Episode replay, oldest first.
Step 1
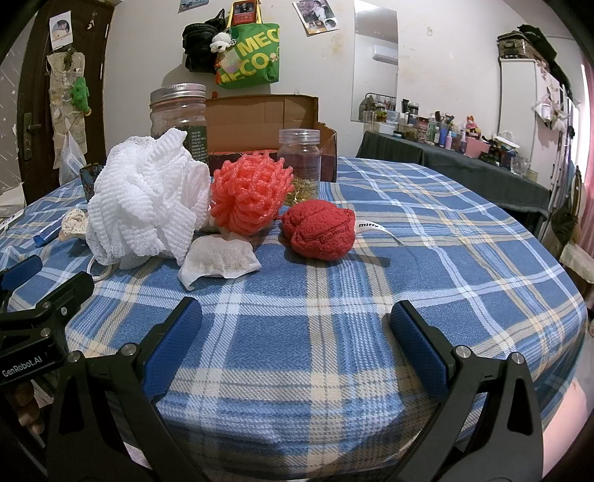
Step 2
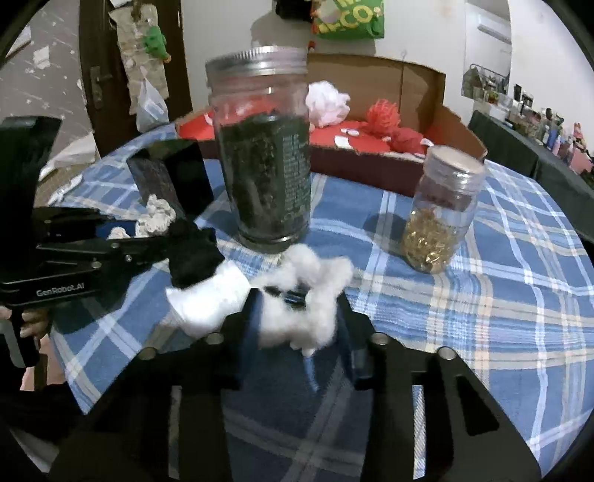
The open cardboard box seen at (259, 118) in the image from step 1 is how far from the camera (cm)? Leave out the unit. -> 48.4
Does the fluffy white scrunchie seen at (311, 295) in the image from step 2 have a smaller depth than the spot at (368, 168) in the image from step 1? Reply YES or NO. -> YES
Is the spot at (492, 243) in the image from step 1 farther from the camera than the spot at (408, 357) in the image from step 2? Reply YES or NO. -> YES
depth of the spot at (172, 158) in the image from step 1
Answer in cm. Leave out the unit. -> 12.4
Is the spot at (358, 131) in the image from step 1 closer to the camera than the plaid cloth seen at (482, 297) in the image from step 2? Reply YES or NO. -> NO
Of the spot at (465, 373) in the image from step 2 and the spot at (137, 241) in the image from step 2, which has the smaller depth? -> spot at (465, 373) in the image from step 2
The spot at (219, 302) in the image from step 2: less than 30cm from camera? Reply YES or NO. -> YES
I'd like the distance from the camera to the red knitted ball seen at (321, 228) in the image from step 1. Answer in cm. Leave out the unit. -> 13.8
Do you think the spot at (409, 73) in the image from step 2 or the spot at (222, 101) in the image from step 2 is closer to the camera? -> spot at (222, 101) in the image from step 2
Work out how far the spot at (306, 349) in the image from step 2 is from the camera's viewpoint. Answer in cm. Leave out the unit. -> 10.1
